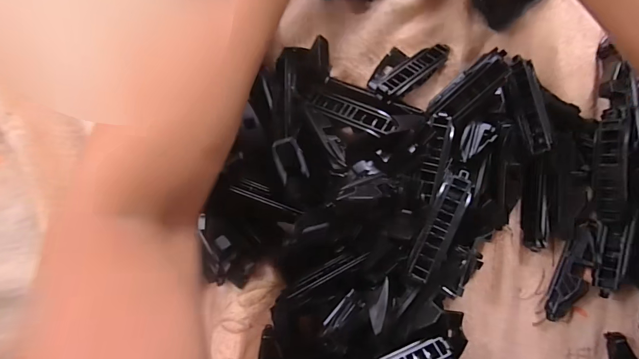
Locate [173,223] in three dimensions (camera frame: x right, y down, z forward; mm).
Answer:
(-75, 22, 177)

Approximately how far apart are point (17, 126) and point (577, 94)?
1.415 ft

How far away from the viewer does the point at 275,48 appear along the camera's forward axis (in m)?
0.278

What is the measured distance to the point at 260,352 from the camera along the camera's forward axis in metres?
0.264

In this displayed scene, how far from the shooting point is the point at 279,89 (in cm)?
26.0

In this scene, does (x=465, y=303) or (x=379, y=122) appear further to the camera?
(x=465, y=303)

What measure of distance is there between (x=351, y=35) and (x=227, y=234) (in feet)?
0.604

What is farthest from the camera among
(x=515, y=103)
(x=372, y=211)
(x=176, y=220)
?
(x=515, y=103)

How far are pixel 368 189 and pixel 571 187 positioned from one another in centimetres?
16.6

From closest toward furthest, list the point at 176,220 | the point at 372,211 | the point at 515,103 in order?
the point at 176,220 → the point at 372,211 → the point at 515,103

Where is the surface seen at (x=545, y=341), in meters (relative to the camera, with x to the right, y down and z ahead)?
(0.182, 0.131, 0.276)

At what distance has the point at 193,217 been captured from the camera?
0.192 metres

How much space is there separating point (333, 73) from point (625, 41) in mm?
193

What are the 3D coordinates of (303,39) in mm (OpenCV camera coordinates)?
(-13, -116, 283)

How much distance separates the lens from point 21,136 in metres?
0.246

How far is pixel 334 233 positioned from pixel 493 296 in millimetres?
144

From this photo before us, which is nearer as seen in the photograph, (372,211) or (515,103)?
(372,211)

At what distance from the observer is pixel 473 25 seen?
282mm

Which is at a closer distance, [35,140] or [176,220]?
[176,220]

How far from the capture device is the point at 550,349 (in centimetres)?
27.6

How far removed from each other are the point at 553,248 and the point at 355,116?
0.196 meters

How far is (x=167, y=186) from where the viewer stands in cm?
17.0

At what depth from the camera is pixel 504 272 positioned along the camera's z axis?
0.272m
